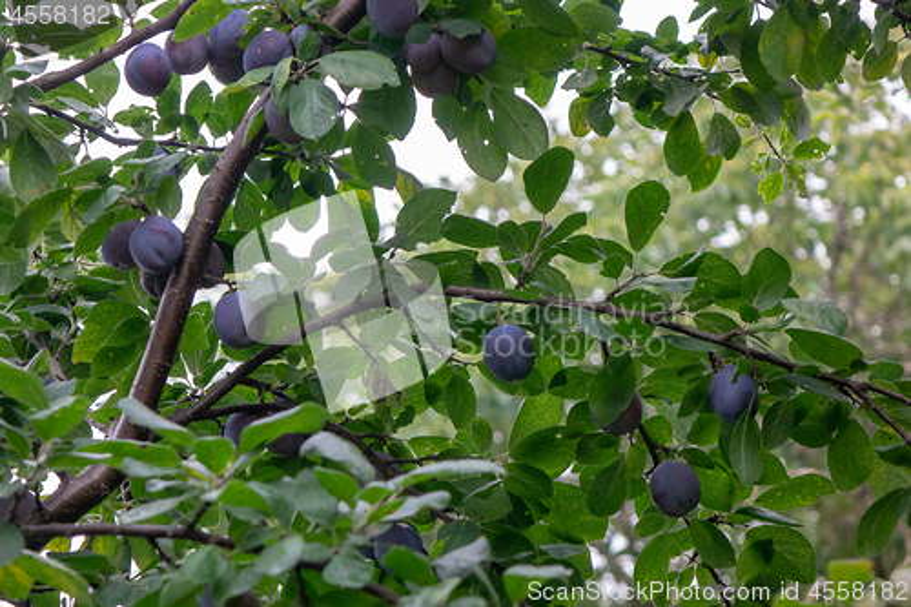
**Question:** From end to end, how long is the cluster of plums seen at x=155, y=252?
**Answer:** about 4.1 in

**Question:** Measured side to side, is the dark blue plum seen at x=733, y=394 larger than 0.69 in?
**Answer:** yes

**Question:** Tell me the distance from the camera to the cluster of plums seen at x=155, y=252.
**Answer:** about 33.9 in

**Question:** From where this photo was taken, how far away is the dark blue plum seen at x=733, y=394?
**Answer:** about 33.0 in

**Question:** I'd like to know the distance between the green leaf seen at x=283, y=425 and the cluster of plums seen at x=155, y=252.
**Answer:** about 11.3 in

